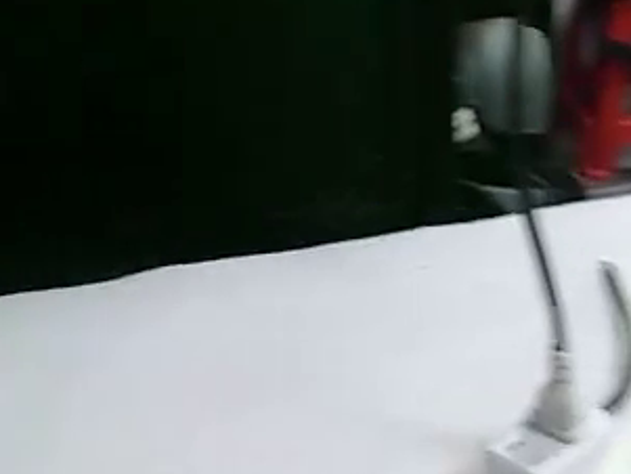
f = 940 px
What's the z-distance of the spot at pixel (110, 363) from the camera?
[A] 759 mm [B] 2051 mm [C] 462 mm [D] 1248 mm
[C] 462 mm
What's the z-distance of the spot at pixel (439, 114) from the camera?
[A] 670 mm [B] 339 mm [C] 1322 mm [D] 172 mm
[A] 670 mm
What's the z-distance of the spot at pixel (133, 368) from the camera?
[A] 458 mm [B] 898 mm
[A] 458 mm
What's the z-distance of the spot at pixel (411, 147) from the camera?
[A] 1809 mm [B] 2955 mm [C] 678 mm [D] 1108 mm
[C] 678 mm
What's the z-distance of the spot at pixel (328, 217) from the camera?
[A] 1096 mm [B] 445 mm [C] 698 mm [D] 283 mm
[C] 698 mm
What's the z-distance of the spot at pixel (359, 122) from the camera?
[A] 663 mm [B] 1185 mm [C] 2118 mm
[A] 663 mm
